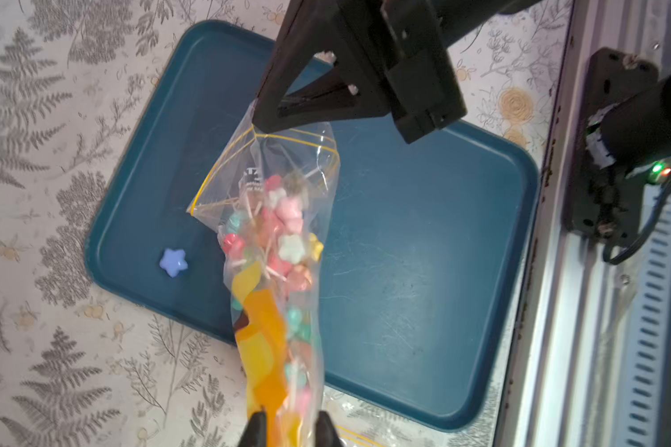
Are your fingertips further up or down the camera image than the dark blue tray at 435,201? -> down
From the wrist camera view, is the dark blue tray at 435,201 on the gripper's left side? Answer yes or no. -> no
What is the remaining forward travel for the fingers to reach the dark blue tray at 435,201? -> 22.1 centimetres
